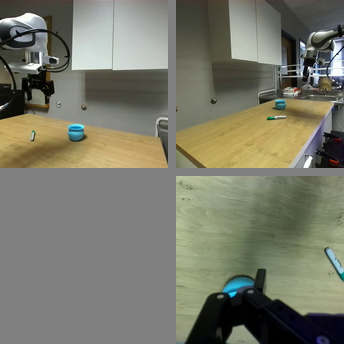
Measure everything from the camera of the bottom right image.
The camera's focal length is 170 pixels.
<question>Camera-to-bowl near (236,285) range?
1) 88.4 cm
2) 21.5 cm
3) 43.6 cm
4) 179.3 cm</question>
<answer>3</answer>
<question>More than 20 cm between the camera and the spot at pixel (241,260)?
1) No
2) Yes</question>
<answer>2</answer>
<question>between the spot at pixel (336,272) and the spot at pixel (232,211) which is further from camera
1) the spot at pixel (232,211)
2) the spot at pixel (336,272)</question>
<answer>2</answer>
<question>How far does the camera sit from the spot at pixel (240,251)?
1) 41.9 cm
2) 24.1 cm</question>
<answer>1</answer>
<question>How much extra depth does the spot at pixel (181,313) have over the spot at pixel (305,265)?
1) 7.6 cm
2) 19.9 cm
3) 12.3 cm</question>
<answer>1</answer>
<question>At what distance from the camera does the spot at pixel (313,255) appear?
1) 42.9 cm
2) 82.6 cm</question>
<answer>1</answer>
<question>Give me the direct distance from the spot at pixel (181,313) to the bowl near (236,285).
1) 7.2 cm
2) 14.7 cm
3) 10.3 cm
4) 21.0 cm</question>
<answer>4</answer>
